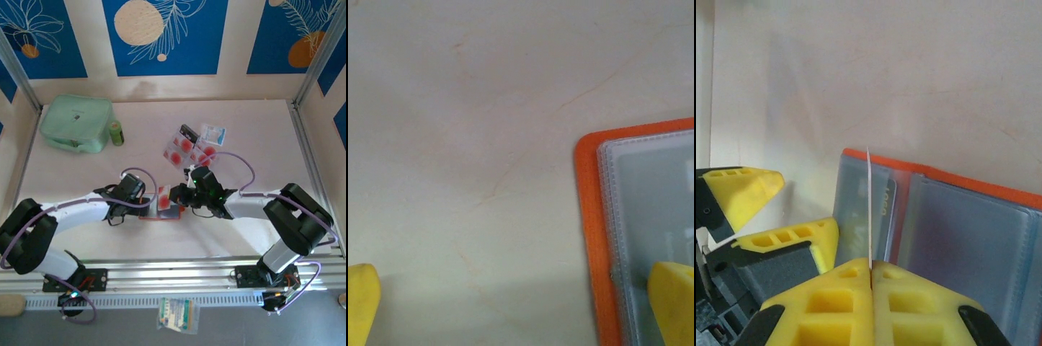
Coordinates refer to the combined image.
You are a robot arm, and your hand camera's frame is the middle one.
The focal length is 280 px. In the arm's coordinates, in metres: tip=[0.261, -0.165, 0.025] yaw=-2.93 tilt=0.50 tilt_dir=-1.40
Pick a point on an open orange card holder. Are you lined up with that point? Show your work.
Open orange card holder: at (589, 217)
Where the gripper would land: (512, 269)
Error right in the image ≈ 0.029 m
Error up in the image ≈ 0.019 m
Image right, in the arm's axes = (cos(yaw), sin(yaw)) = (cos(-2.93), sin(-2.93)) = (-0.978, -0.210)
Image up, in the arm's axes = (-sin(yaw), cos(yaw)) = (0.210, -0.978)
Move = error right · image right + error up · image up = 0.029 · (-0.978, -0.210) + 0.019 · (0.210, -0.978) = (-0.024, -0.025) m
New position = tip + move = (0.261, -0.165) + (-0.024, -0.025) = (0.237, -0.190) m
Length of the move = √((-0.024)² + (-0.025)²) = 0.035 m
Lined up (within 0.02 m)? 0.035 ≥ 0.02, so no
